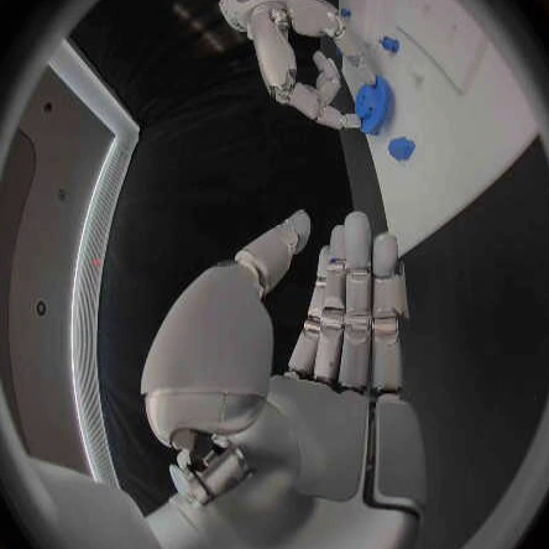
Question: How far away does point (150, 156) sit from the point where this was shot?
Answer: 108.5 centimetres

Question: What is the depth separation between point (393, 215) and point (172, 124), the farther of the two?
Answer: 94.0 centimetres

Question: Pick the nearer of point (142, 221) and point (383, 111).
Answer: point (383, 111)

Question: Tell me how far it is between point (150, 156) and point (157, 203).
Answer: 54.2 centimetres

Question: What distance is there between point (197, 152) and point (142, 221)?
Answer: 52.9 centimetres

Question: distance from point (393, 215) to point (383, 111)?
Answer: 10.2 centimetres

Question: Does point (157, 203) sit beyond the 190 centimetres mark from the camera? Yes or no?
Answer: no

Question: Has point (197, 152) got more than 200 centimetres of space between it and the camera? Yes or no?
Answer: no

